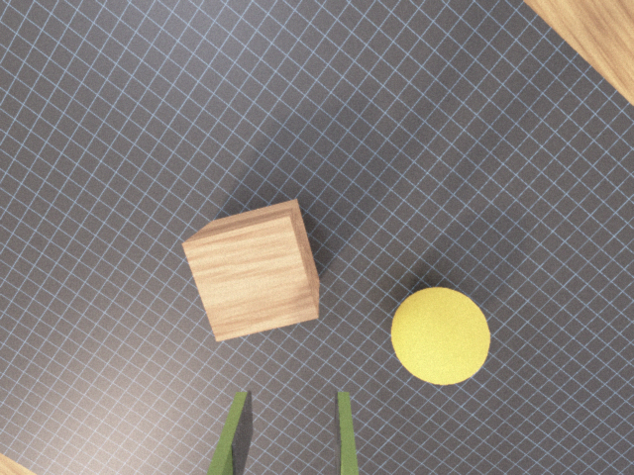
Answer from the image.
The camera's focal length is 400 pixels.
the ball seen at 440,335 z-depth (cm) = 16.3
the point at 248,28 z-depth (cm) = 17.3
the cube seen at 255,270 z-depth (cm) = 15.5
